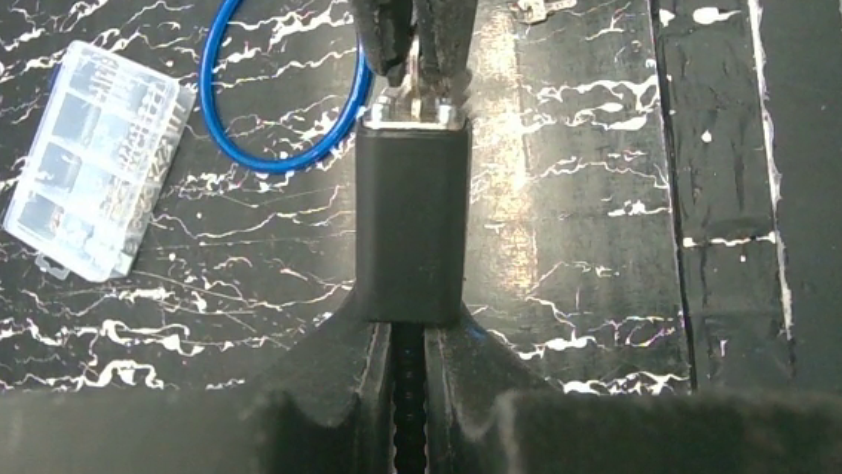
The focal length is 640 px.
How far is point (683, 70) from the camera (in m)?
0.47
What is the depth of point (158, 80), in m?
0.58
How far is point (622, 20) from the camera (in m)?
0.49
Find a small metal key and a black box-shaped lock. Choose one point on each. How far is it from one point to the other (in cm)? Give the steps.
Small metal key: pixel (407, 82), depth ≈ 10.2 cm
Black box-shaped lock: pixel (410, 216), depth ≈ 9.7 cm
Offset in the image plane ≈ 2.1 cm
Depth offset = 10.2 − 9.7 = 0.5 cm
Total distance = √(offset in the image plane² + depth offset²) = √(2.1² + 0.5²) = 2.2 cm
